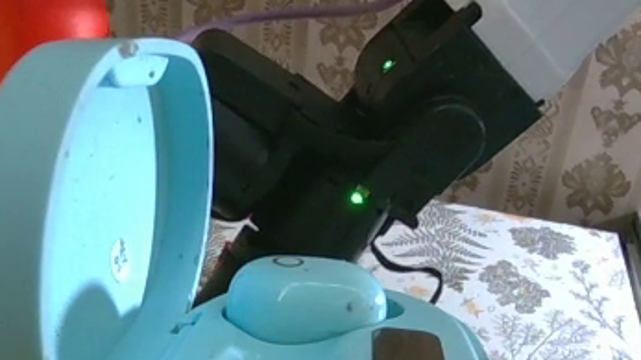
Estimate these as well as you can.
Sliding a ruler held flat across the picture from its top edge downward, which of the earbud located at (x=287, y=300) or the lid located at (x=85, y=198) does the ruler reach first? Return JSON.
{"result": "the lid"}
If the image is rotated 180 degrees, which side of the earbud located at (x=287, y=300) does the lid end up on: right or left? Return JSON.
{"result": "right"}
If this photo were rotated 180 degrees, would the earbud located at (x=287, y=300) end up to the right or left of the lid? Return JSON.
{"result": "left"}
